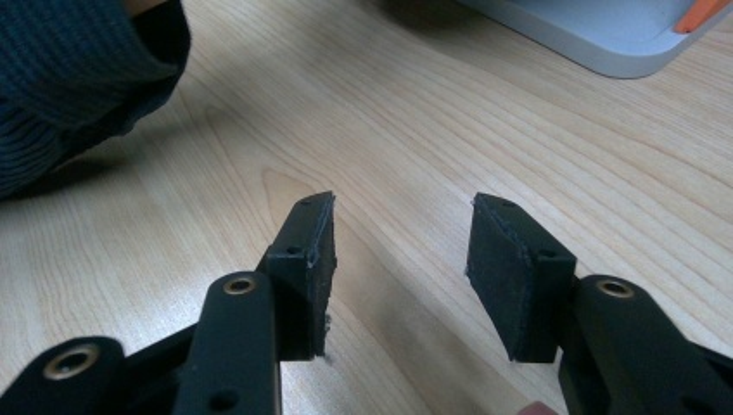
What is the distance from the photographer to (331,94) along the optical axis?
0.625 ft

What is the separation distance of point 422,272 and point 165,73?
0.401ft

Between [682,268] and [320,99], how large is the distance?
0.163 metres

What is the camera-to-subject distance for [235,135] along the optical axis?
18.2 centimetres

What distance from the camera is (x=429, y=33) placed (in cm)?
20.7

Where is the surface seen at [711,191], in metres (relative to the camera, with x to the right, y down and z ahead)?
(0.130, -0.006, 0.140)

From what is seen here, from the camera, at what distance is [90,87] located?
5.36 inches

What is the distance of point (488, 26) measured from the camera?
20.5 cm

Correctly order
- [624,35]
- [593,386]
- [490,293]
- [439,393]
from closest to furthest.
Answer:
[593,386]
[490,293]
[439,393]
[624,35]

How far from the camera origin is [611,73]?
17.3 cm

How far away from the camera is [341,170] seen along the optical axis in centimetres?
16.4

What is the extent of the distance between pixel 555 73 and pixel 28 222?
0.829ft

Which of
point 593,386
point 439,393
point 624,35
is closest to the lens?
point 593,386

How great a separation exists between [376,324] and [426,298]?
0.019m

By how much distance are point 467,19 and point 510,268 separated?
0.587ft

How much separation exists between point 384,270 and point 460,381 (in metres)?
0.044

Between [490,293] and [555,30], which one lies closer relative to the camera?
[490,293]

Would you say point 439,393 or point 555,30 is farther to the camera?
point 555,30

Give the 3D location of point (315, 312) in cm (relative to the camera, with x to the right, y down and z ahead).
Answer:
(-1.0, 2.1, 7.6)

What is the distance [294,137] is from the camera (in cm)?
17.7

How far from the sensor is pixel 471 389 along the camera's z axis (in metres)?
0.114

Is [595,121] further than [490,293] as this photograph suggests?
Yes

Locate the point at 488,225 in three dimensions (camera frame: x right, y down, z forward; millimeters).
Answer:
(29, 4, 89)
